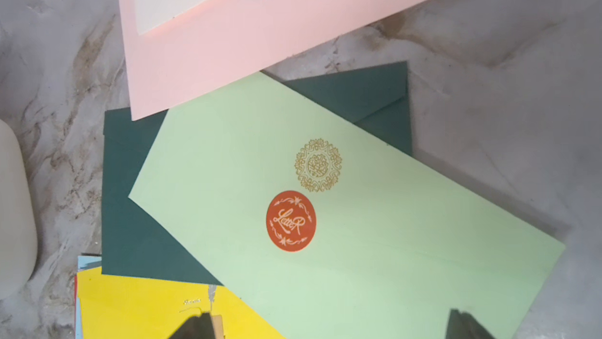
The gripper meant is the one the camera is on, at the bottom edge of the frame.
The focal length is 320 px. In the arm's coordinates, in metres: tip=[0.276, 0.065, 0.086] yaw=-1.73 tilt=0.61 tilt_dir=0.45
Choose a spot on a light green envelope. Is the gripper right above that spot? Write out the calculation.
Light green envelope: pixel (349, 259)
Spot straight below the gripper: (387, 257)
Gap right in the picture ≈ -0.020 m
Gap up in the picture ≈ -0.003 m
Picture right, in the arm's axes = (cos(yaw), sin(yaw)) = (cos(-1.73), sin(-1.73)) = (-0.159, -0.987)
Picture up, in the arm's axes = (-sin(yaw), cos(yaw)) = (0.987, -0.159)
Move = gap right × picture right + gap up × picture up = -0.020 × (-0.159, -0.987) + (-0.003) × (0.987, -0.159) = (0.000, 0.020) m
Goal = tip + move = (0.276, 0.065) + (0.000, 0.020) = (0.276, 0.085) m
Length of the move = √(0.000² + 0.020²) = 0.02000 m
Lined up (within 0.02 m)? 0.02000 ≥ 0.02, so no
